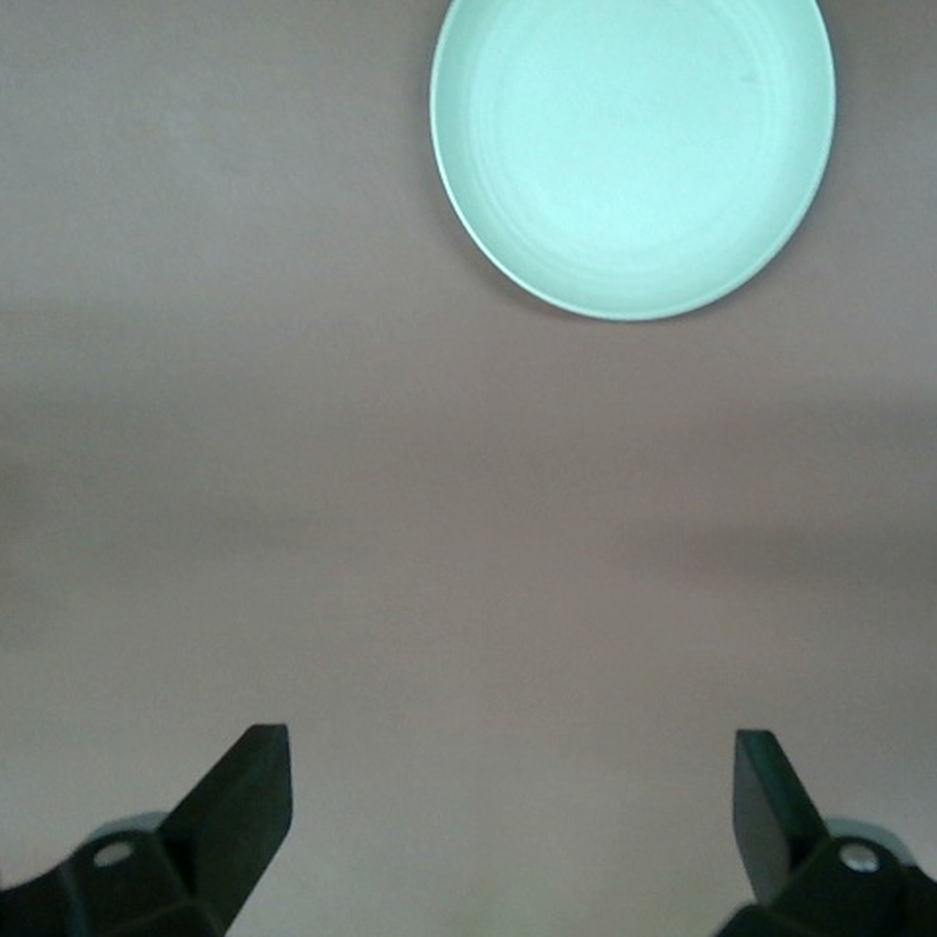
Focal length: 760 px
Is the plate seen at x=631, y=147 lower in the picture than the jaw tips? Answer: no
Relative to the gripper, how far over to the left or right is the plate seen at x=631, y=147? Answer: right by 5.1 centimetres
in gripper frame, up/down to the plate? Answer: up by 21.8 centimetres
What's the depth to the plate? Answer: 44.6 centimetres
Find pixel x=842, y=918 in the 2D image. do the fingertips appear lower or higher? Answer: higher
